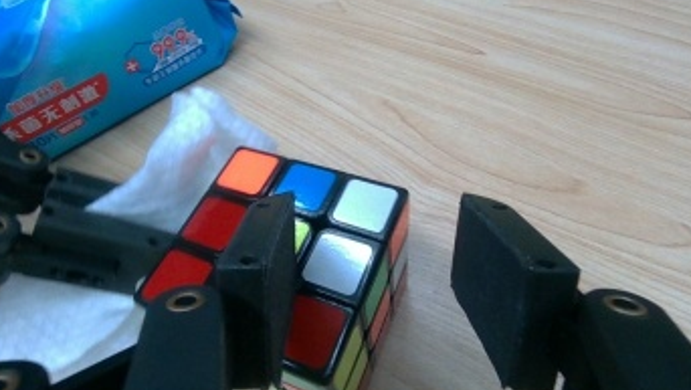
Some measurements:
measured depth of the point at (453,95) (mm): 221
the point at (53,225) distance from lens (mm): 107
estimated depth of the point at (304,7) (mm): 285
lens-to-point at (223,146) distance (mm): 145
the point at (51,102) vs the point at (532,221) farther: point at (51,102)
the point at (378,114) depth (mm): 219
dist the point at (51,102) to the point at (532,221) (mm): 218
Euclidean the point at (378,114)–the point at (53,225) (mm): 151
